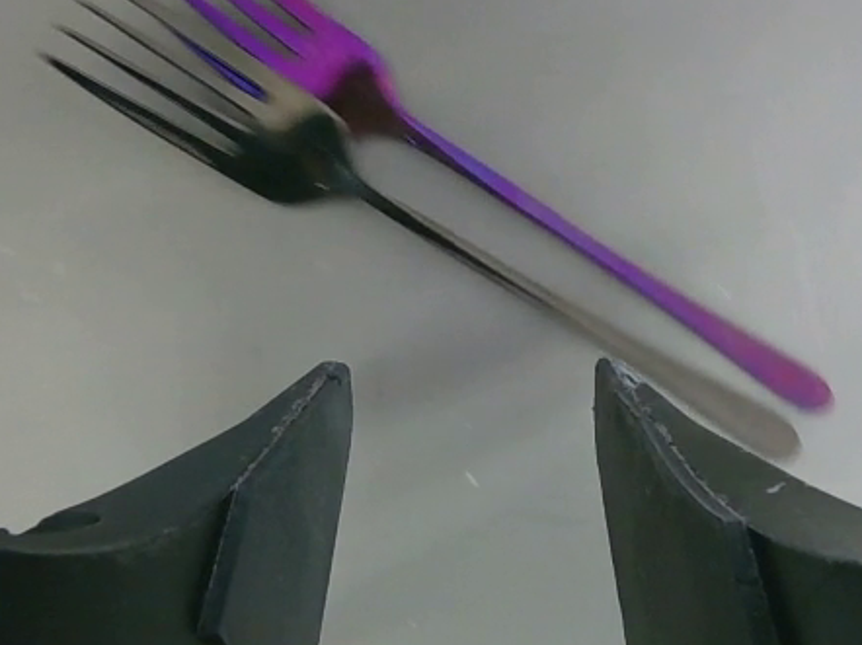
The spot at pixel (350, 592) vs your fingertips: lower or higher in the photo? Lower
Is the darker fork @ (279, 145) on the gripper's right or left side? Left
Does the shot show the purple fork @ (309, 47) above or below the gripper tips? Above
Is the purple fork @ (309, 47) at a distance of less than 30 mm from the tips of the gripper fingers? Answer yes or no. No
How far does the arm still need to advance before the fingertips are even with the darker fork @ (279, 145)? 44 mm
